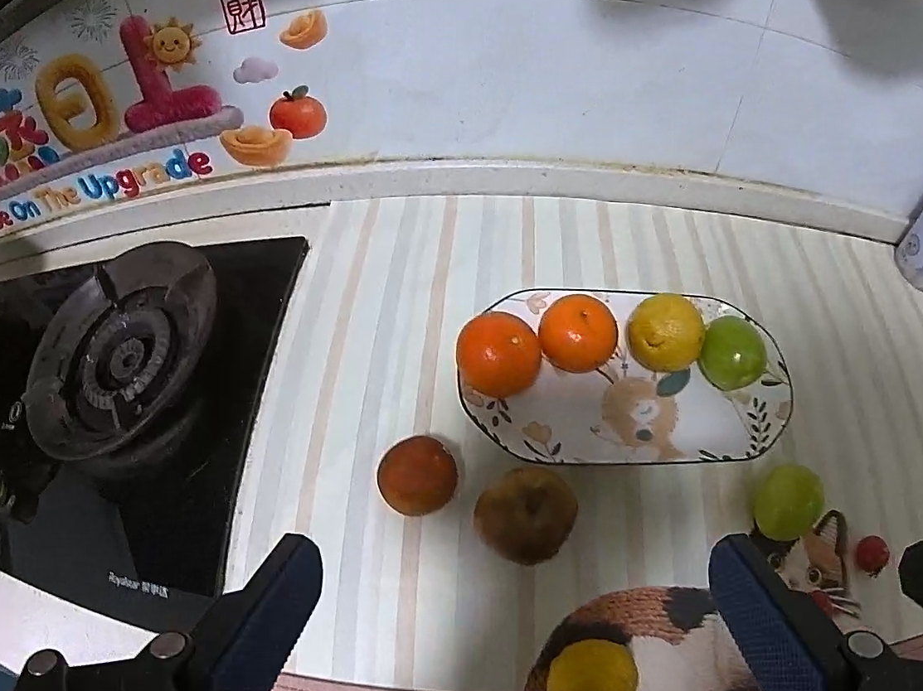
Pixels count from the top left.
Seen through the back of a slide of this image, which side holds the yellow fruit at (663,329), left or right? left
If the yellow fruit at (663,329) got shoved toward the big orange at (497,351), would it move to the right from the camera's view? no
